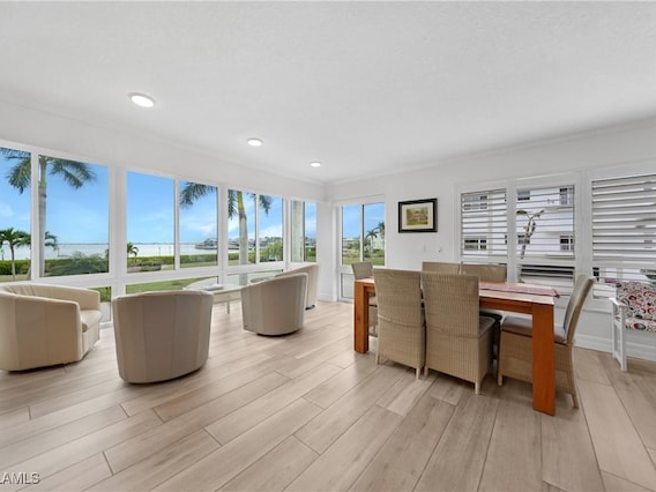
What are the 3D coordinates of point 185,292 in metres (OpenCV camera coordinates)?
(-1.20, 0.39, 2.28)

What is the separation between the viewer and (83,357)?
2698 mm

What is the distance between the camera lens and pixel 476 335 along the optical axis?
6.95ft

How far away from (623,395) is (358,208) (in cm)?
429

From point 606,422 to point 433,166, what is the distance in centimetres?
361

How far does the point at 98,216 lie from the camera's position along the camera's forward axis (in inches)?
130

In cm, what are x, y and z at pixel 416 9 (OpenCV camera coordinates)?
(51, -135, 155)

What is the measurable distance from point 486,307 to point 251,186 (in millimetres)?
3913

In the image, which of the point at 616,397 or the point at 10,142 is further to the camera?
the point at 10,142

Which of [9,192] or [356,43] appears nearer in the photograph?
[356,43]

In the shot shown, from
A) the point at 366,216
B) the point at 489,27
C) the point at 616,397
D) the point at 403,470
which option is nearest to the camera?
the point at 403,470

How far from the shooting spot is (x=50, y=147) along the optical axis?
2873 mm

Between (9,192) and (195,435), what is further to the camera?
(9,192)

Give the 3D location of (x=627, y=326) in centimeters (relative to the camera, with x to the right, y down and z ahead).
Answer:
(286, 77, 258)

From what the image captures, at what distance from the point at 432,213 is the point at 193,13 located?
385 centimetres

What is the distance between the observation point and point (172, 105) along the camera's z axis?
269 centimetres

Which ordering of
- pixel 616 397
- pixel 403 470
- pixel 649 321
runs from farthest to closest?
1. pixel 649 321
2. pixel 616 397
3. pixel 403 470

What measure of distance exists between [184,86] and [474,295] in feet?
9.68

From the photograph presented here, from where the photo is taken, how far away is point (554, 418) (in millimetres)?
1828

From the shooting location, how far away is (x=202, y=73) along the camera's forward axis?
85.2 inches

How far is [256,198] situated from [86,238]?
2.48 meters

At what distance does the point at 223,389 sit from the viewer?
218 cm

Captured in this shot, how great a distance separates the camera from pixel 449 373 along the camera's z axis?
2.26 meters
